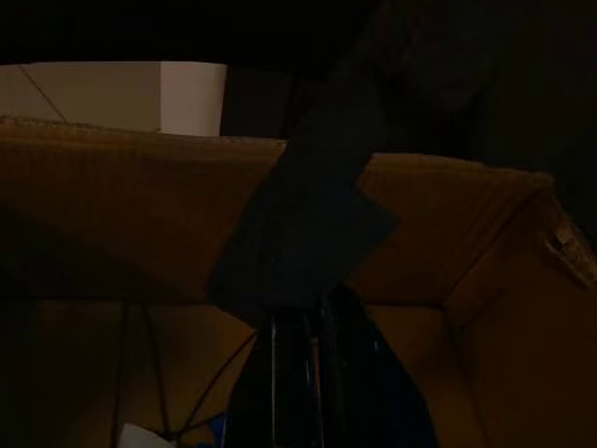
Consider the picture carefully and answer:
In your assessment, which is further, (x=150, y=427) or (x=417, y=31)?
(x=150, y=427)

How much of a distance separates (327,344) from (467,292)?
13.09 inches

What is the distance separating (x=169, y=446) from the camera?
31.2 centimetres

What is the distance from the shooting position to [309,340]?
85 mm

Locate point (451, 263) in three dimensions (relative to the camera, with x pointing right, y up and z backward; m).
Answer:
(0.114, -0.029, -0.378)

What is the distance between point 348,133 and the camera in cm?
8.5

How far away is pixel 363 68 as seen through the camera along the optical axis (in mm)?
81

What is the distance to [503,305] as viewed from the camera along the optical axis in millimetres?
353

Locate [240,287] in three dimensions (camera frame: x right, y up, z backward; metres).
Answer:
(-0.011, -0.013, -0.098)

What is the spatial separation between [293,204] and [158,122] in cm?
92.3

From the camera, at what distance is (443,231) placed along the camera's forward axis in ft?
1.140

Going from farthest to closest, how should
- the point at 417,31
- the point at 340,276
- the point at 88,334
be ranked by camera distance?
the point at 88,334
the point at 340,276
the point at 417,31

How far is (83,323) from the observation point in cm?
36.8

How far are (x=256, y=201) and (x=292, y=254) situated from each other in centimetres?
1.2

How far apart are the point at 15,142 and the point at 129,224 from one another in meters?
0.082

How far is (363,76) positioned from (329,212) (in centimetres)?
2.4

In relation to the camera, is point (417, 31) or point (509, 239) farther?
point (509, 239)

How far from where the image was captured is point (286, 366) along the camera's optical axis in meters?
0.079

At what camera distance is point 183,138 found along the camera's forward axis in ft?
0.942

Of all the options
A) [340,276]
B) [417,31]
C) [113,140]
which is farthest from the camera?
[113,140]

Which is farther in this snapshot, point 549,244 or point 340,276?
point 549,244

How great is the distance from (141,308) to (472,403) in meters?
0.261

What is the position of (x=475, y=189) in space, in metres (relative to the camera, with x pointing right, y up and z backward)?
(0.111, 0.022, -0.321)
